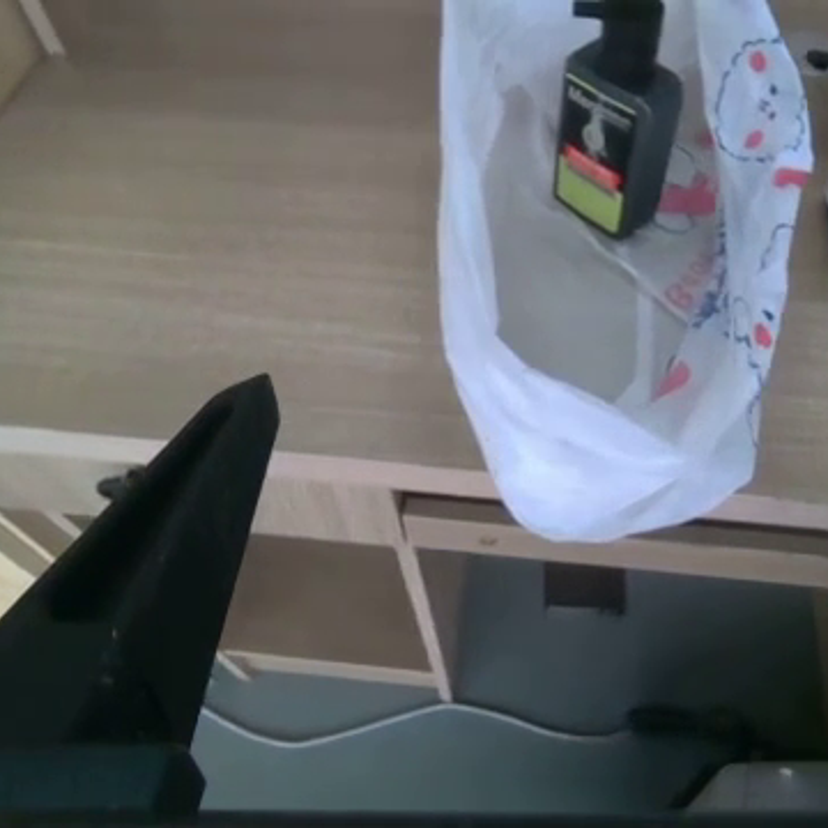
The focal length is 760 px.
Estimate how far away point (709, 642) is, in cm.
104.7
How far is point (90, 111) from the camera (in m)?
0.540
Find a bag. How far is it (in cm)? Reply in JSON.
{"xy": [610, 334], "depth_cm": 43.1}
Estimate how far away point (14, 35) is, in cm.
54.4
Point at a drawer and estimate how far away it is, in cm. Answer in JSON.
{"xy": [26, 481], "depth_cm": 48.4}
